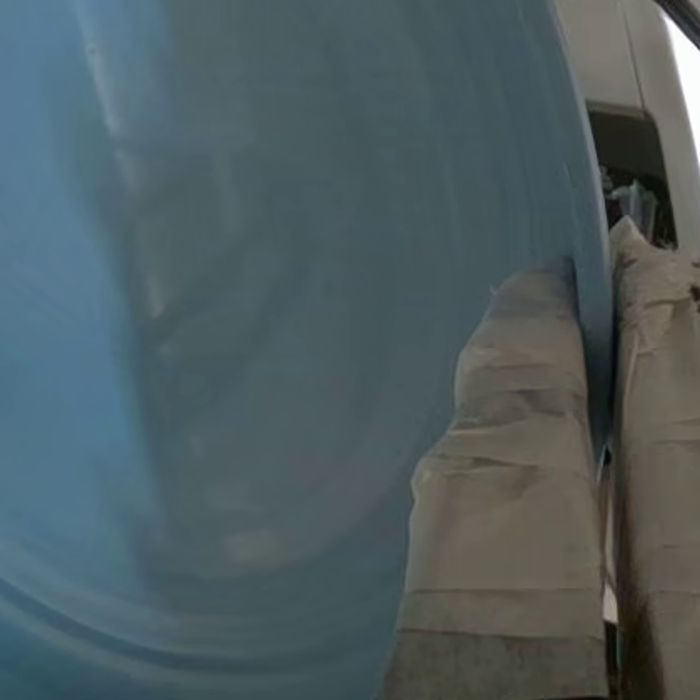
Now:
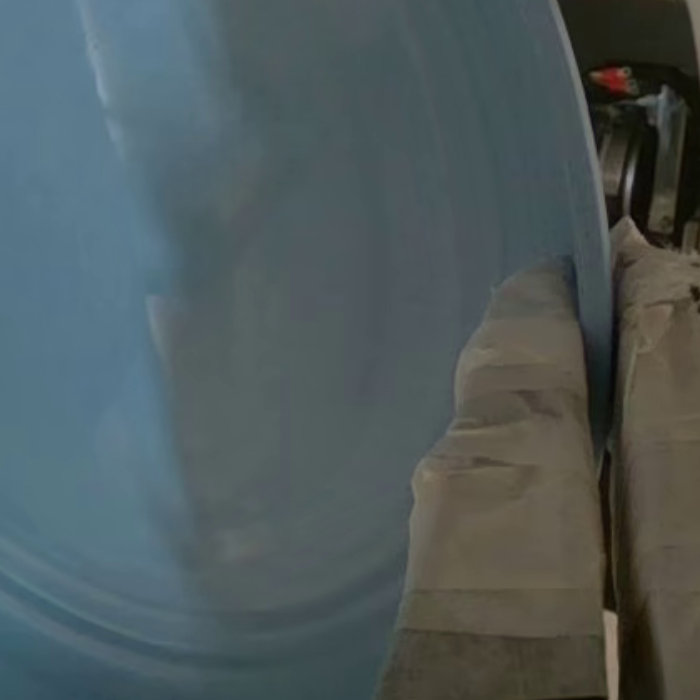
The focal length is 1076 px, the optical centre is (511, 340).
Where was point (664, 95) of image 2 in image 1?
[635, 187]
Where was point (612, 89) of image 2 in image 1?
hidden
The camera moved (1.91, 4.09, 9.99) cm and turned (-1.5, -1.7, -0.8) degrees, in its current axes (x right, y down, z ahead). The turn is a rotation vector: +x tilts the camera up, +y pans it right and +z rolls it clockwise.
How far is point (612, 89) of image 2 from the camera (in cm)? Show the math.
In image 1: hidden, so can't triangulate
Depth ≈ 83.0 cm
